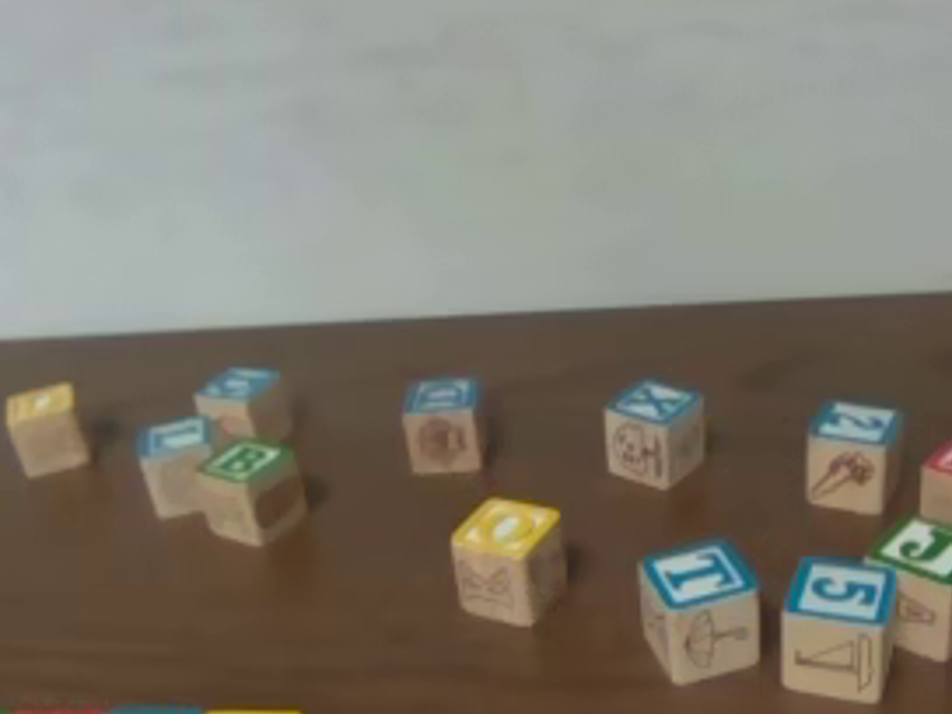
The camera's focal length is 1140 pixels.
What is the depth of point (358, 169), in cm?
60.7
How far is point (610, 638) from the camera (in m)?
0.39
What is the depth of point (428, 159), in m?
0.60
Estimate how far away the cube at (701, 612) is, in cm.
36.0
